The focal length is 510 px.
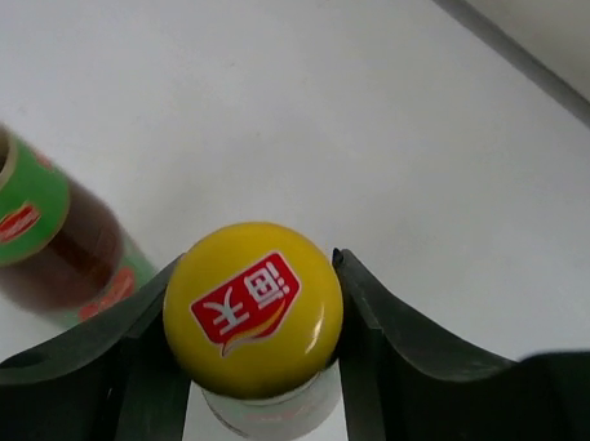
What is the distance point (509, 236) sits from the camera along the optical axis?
0.987 ft

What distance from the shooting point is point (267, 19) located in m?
0.38

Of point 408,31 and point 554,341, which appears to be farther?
point 408,31

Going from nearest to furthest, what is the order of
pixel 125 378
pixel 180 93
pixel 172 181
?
pixel 125 378 < pixel 172 181 < pixel 180 93

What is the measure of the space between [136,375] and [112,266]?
0.13m

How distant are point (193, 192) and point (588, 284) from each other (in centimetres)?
23.5

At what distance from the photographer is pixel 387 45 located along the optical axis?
0.36m

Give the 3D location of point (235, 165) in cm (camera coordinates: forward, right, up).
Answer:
(32.3, -3.8, 3.5)

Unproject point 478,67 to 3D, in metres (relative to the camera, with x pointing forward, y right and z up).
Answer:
(0.355, 0.129, 0.107)

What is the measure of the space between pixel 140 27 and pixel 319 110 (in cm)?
15.6

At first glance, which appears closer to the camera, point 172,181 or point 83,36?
point 172,181

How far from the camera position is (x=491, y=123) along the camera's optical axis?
1.098 feet

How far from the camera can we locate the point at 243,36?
371 millimetres

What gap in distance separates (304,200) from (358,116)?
0.238ft

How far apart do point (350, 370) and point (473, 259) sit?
0.20 metres

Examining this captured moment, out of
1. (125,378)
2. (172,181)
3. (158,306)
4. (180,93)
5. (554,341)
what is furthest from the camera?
(180,93)

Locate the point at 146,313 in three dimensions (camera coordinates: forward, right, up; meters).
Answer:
(0.098, -0.028, -0.018)

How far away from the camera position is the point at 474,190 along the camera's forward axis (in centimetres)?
31.4

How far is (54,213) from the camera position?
0.541 ft

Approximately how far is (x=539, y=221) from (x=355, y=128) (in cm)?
12.5

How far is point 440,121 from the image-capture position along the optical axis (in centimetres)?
33.6

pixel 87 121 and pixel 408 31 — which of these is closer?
pixel 87 121

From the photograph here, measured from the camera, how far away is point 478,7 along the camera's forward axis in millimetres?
382
